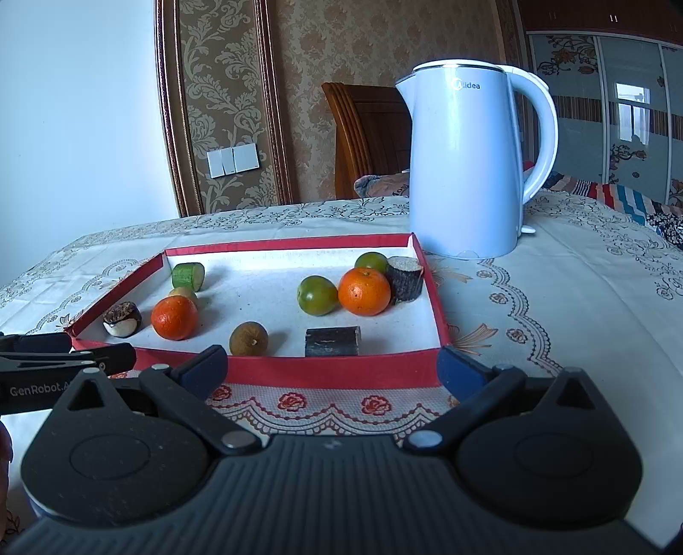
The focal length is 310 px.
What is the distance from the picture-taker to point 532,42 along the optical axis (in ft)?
7.33

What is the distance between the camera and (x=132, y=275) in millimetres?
321

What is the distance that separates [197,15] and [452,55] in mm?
1542

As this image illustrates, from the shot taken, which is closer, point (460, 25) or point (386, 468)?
point (386, 468)

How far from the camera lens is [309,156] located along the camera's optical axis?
1.20 meters

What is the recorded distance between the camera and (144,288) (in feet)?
1.09

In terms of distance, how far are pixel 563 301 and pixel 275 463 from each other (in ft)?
0.97

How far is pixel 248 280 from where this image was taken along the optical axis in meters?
0.34

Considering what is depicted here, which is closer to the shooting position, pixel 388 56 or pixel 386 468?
pixel 386 468

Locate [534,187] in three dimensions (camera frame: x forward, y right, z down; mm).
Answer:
(335, 257, -104)

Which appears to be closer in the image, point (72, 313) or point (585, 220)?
point (72, 313)

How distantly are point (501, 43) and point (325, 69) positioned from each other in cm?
189.8

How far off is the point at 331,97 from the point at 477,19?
1.69m

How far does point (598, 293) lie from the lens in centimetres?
23.5

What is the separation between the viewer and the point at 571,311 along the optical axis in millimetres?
222

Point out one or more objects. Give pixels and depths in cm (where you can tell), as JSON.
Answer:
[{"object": "brown round fruit", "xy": [249, 338], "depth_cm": 21.3}, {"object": "pale blue electric kettle", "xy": [469, 157], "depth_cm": 31.2}, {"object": "red-rimmed tray", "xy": [324, 370], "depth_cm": 18.1}, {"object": "water chestnut", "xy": [121, 319]}]

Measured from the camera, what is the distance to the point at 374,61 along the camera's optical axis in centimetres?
124.8

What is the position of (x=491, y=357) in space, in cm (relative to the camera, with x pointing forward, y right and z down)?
(19.7, 11.2, 6.1)
